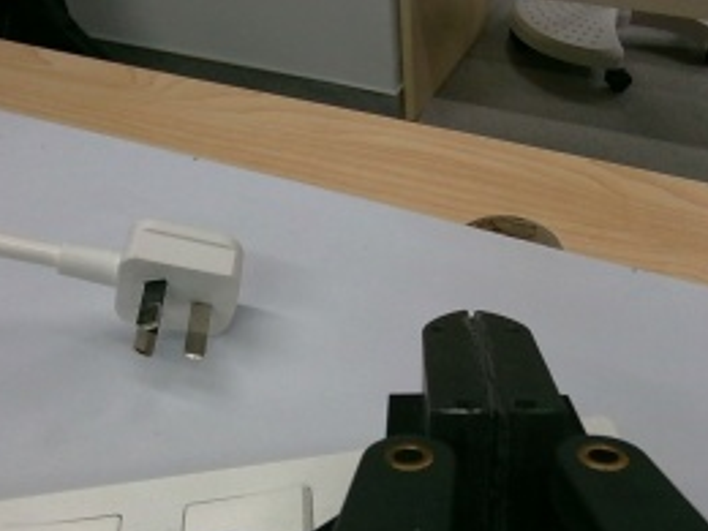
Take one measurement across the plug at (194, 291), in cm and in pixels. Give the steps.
True size: about 3.5 cm
Endpoints: (119, 285), (238, 295)
Apparent size = sqrt((238 - 119)^2 + (295 - 285)^2) = 119 px
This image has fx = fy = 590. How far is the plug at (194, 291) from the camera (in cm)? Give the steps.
Distance = focal length * true size / apparent size = 590 * 3.5 / 119 = 17.4 cm
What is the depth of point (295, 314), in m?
0.213
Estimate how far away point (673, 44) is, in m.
1.791
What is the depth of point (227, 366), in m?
0.197
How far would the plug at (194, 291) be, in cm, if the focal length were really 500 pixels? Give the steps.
Distance = focal length * true size / apparent size = 500 * 3.5 / 119 = 14.7 cm
